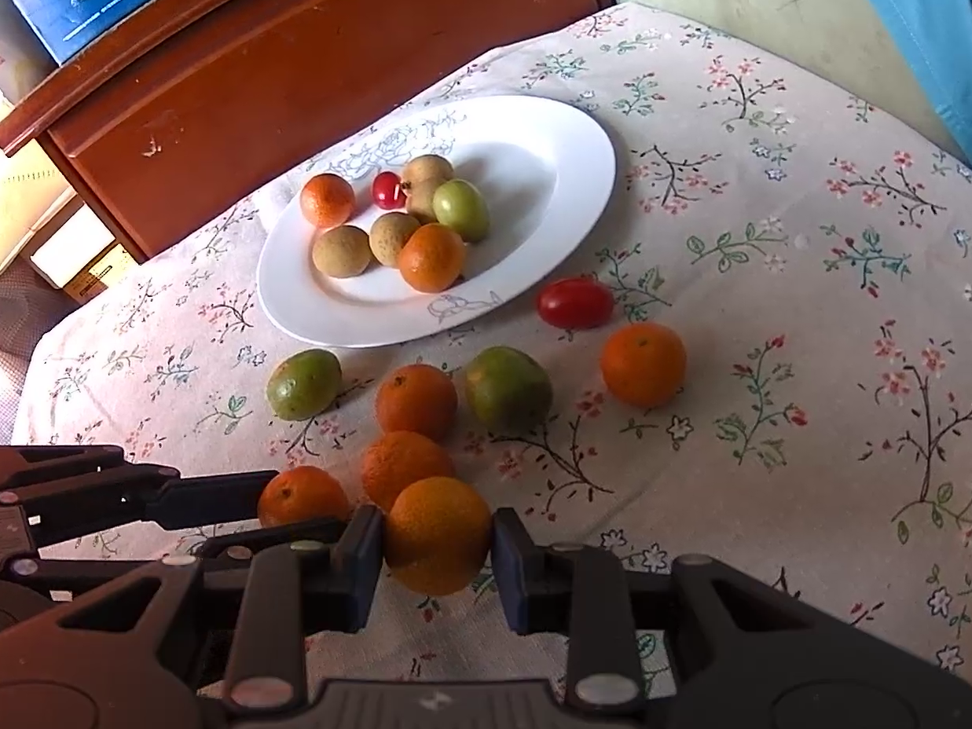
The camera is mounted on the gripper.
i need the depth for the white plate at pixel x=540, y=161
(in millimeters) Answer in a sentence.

The white plate at pixel x=540, y=161 is at a depth of 297 mm.

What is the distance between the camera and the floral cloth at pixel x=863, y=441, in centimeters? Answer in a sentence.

From the viewpoint of this photo, the floral cloth at pixel x=863, y=441 is 15.3 cm away.

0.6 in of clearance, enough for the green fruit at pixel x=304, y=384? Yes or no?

No.

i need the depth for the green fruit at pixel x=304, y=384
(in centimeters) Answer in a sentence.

The green fruit at pixel x=304, y=384 appears at a camera distance of 24.2 cm.

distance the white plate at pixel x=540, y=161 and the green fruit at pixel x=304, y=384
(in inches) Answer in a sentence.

The direct distance between the white plate at pixel x=540, y=161 and the green fruit at pixel x=304, y=384 works out to 6.8 in.

